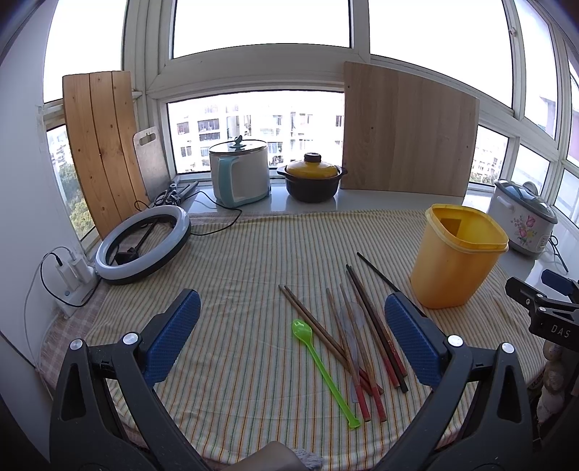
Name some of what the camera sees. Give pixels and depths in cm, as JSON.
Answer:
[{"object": "striped cloth", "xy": [235, 275], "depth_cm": 37.7}, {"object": "green spoon", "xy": [320, 366], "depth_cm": 23.9}]

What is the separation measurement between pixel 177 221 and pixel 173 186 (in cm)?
34.9

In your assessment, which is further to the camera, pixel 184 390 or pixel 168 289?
pixel 168 289

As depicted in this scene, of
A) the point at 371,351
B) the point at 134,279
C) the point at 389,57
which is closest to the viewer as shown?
the point at 371,351

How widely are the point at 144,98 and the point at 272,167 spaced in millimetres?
539

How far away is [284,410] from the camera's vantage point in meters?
0.190

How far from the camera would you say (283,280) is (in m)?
0.369

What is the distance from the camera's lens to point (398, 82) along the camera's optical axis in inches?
20.65

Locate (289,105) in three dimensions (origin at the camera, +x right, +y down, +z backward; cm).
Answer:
(-0.1, -41.1, -66.7)

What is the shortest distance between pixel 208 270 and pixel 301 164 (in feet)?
1.252

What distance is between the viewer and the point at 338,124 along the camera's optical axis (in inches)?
27.62

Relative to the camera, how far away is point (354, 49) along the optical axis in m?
0.503

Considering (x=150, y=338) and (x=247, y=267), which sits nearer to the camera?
(x=150, y=338)

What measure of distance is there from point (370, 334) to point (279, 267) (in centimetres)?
19.5

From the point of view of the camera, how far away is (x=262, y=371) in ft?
0.767

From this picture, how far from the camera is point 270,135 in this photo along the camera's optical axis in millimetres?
723

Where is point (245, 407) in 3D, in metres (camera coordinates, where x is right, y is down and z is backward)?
(-0.051, 0.203, -0.191)

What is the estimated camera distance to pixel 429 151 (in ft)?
2.068
